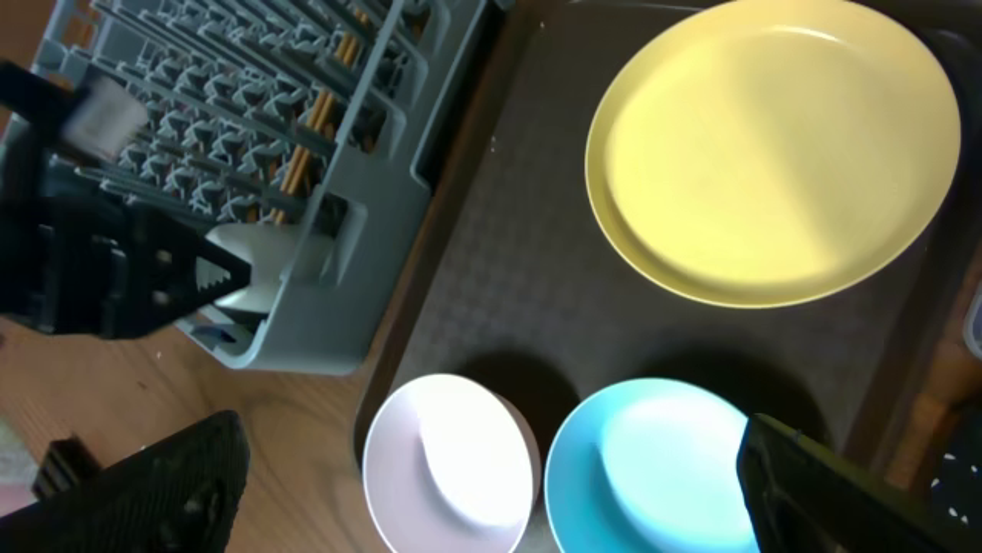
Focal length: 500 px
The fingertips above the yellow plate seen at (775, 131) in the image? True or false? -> False.
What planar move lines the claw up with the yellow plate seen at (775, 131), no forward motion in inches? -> Shift it 6.7 in to the right and 1.0 in up.
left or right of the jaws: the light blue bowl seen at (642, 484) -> Right, judging by the image.
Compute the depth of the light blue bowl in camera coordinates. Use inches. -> 11.5 in from the camera.
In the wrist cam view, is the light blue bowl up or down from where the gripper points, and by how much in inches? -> Just 6.5 in down.
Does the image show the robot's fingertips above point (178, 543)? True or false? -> True.
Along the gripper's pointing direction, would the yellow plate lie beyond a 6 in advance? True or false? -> True
